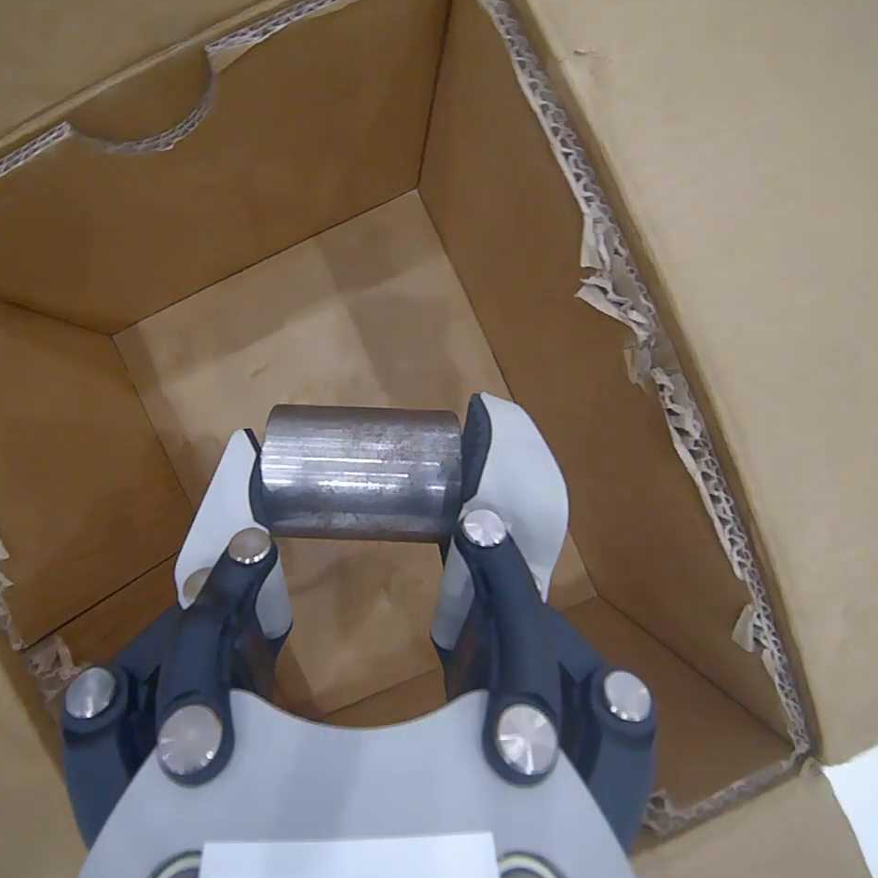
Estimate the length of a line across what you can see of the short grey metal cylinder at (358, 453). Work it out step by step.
True span ≈ 3.4 cm
Edge pixels: (355, 539), (361, 407)
Span in pixels = √((361 − 355)² + (539 − 407)²) = 132 px
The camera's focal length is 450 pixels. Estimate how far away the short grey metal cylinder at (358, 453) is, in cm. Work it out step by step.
Depth = focal length × true span / span in pixels = 450 × 3.4 / 132 = 11.6 cm
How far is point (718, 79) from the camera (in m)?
0.13
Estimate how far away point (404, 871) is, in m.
0.05
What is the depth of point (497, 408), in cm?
11.1
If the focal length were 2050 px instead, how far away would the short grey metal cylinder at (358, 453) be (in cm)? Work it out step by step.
Depth = focal length × true span / span in pixels = 2050 × 3.4 / 132 = 52.8 cm
